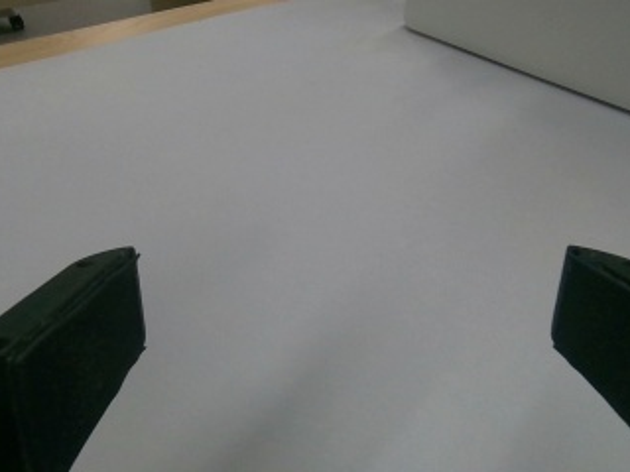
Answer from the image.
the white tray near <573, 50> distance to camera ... 0.35 m
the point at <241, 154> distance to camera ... 0.27 m
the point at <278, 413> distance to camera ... 0.16 m
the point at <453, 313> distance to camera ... 0.20 m
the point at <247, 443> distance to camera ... 0.15 m
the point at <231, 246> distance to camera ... 0.21 m
